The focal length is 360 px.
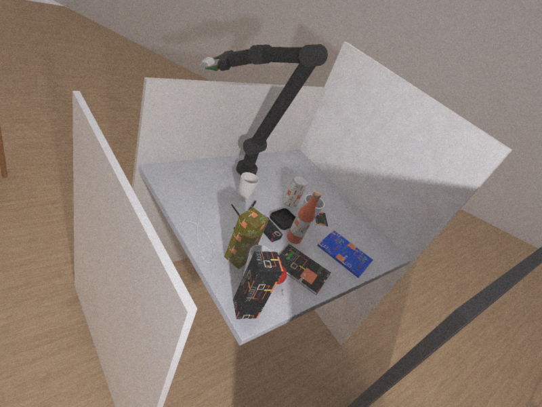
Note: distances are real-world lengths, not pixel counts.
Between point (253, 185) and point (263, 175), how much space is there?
0.256 m

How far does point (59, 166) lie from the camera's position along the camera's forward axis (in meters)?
2.258

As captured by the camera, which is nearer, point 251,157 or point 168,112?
point 168,112

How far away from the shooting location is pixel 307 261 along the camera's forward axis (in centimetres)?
130.2

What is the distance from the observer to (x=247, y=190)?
1.413 metres

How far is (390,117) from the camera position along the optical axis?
1496 millimetres

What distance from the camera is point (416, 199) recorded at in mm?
1465

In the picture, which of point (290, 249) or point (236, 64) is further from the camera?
point (236, 64)

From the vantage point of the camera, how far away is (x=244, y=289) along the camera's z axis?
0.995 meters

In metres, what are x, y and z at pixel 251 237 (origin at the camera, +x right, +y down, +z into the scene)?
(-0.058, 0.103, 1.091)

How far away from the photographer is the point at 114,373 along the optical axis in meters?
1.297

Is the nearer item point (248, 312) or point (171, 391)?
point (248, 312)

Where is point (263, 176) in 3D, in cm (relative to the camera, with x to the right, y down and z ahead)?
(-3.2, -12.5, 164.1)

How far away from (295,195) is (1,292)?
53.03 inches

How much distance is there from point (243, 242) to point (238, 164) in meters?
0.551

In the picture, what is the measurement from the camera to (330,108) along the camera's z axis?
1737 mm

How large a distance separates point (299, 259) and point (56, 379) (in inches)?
41.44
